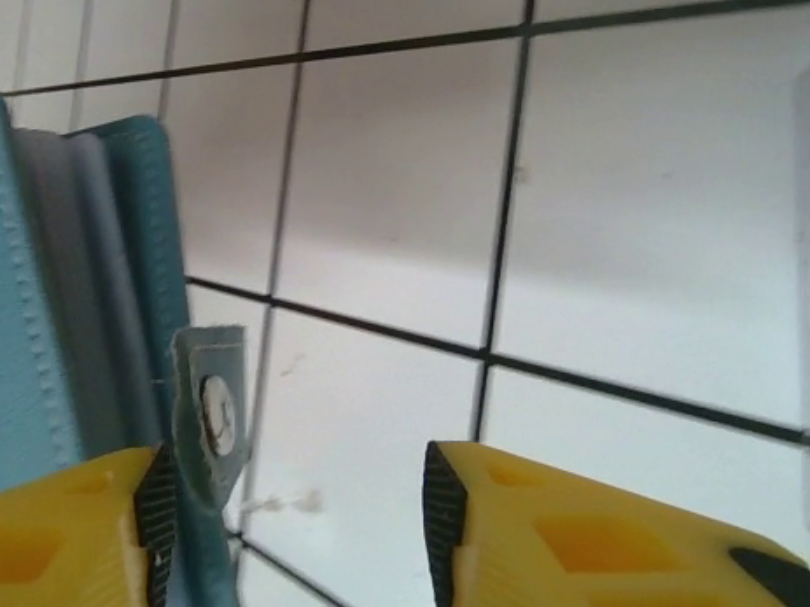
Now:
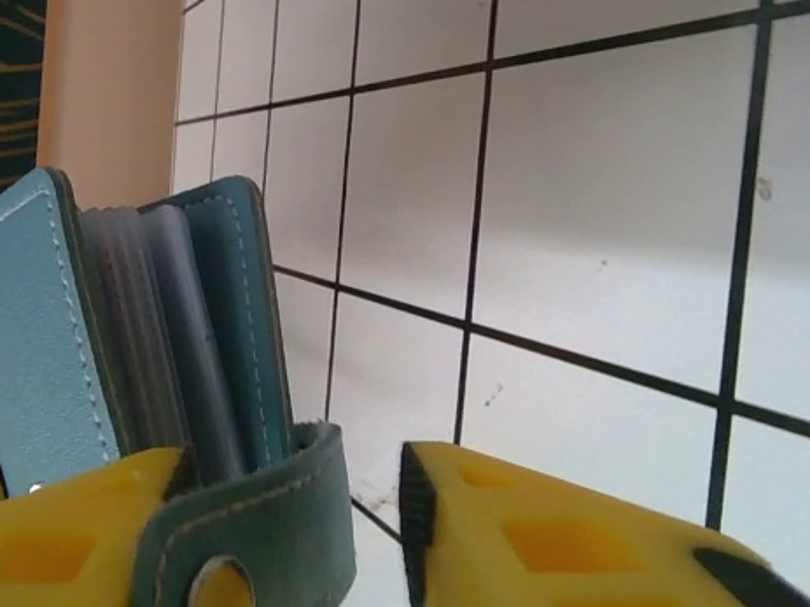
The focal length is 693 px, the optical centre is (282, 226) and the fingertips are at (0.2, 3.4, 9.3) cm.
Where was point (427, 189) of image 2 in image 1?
[237, 171]
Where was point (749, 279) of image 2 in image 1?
[506, 251]
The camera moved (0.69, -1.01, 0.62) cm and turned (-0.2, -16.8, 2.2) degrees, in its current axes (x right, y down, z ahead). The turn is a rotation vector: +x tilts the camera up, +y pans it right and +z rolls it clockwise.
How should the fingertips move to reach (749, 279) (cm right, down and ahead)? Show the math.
Match in image 1: (506, 251)
Lens distortion: small
With the camera's turn undone = (506, 251) rotated by (0.2, 16.8, -2.2) degrees = (763, 238)
Disparity in y = 238 - 279 = -41 px
Pixels from centre = 238 - 226 = 12 px
Depth = (focal length · move down - pixels from centre · move ahead) / disparity = (693 · (-1.01) - 12 · 0.62) / (-41) = (-699.93 - 7.44) / (-41) = -707.37 / (-41) = 17.3 cm
Right of the camera = (x - centre x) · depth / focal length = (749 - 282) · 17.3 / 693 = 11.7 cm
Down from the camera = (y - centre y) · depth / focal length = (279 - 226) · 17.3 / 693 = 1.3 cm
Offset = (right, down, depth) - fingertips = (11.7, 1.3, 17.3) - (0.2, 3.4, 9.3) = (11.5, -2.1, 8.0) cm
Would the fingertips close on that exact spot? no
